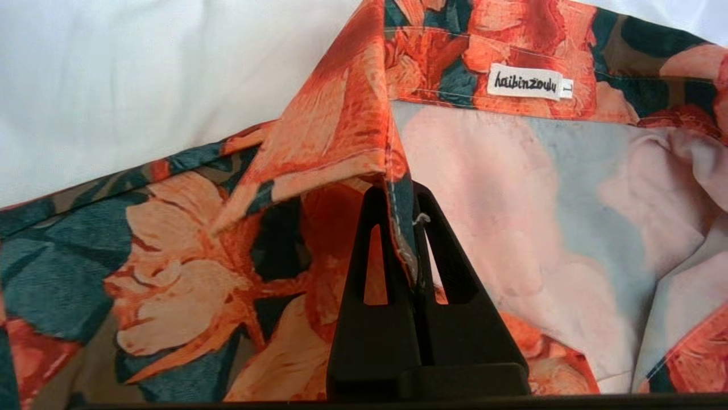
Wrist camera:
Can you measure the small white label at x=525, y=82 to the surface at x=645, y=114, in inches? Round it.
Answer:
3 inches
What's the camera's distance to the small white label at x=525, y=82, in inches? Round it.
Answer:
7 inches
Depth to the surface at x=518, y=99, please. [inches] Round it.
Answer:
7 inches
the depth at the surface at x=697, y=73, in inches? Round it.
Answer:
8 inches
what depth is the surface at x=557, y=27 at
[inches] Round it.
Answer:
7 inches
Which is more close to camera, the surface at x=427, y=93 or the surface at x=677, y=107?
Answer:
the surface at x=427, y=93
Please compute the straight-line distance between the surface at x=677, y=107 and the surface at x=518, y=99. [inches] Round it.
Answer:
4 inches
